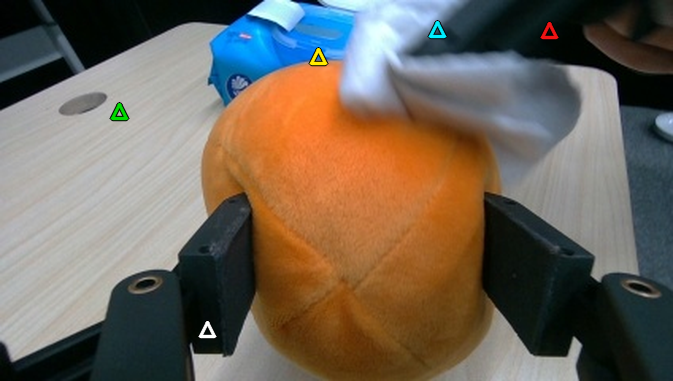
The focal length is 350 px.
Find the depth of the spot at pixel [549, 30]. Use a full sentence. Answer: The z-distance from the camera to the spot at pixel [549, 30] is 2.7 inches.
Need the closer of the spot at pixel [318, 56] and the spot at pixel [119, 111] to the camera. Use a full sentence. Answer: Comparing the spot at pixel [318, 56] with the spot at pixel [119, 111], the nearer to the camera is the spot at pixel [318, 56].
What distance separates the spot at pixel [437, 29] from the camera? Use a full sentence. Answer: The estimated depth of the spot at pixel [437, 29] from the camera is 2.6 inches.
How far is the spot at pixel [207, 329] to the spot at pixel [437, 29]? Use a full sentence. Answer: A string stretched from the spot at pixel [207, 329] to the spot at pixel [437, 29] would measure 2.9 inches.
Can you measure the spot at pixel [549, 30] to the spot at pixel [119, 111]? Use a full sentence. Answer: The real-world distance between the spot at pixel [549, 30] and the spot at pixel [119, 111] is approximately 16.0 inches.
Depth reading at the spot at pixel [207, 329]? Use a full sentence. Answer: The camera sees the spot at pixel [207, 329] at a depth of 2.7 inches.
